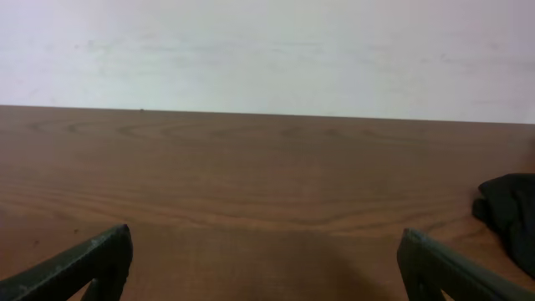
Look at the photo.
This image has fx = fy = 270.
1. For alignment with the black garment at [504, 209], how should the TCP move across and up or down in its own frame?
right 278 millimeters, then down 123 millimeters
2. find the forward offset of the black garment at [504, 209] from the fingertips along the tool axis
187 millimeters
